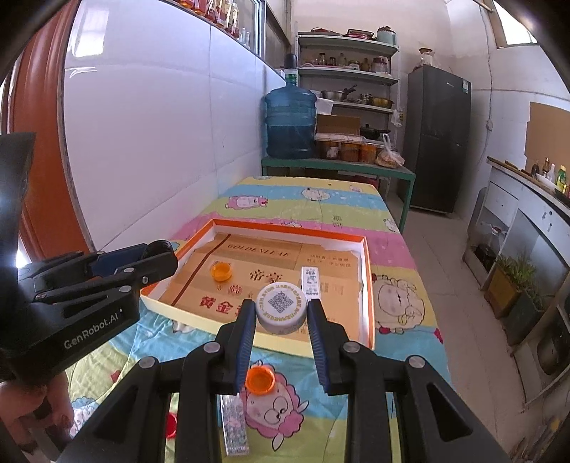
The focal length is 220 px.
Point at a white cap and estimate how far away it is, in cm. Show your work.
Pixel: (281, 308)
Edges: (279, 281), (284, 334)
Apparent size = √((284 − 279)² + (334 − 281)²) = 53 px
True size ≈ 3.1 cm
Distance = focal length × true size ÷ apparent size = 220 × 3.1 ÷ 53 = 12.9 cm
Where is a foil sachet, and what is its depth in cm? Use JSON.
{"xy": [233, 424], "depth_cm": 14.2}
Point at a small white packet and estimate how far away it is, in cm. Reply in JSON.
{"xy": [310, 282], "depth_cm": 30.0}
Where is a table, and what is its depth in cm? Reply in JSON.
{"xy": [399, 342], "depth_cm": 22.8}
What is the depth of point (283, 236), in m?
0.41
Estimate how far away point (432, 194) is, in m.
1.75
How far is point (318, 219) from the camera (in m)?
0.50
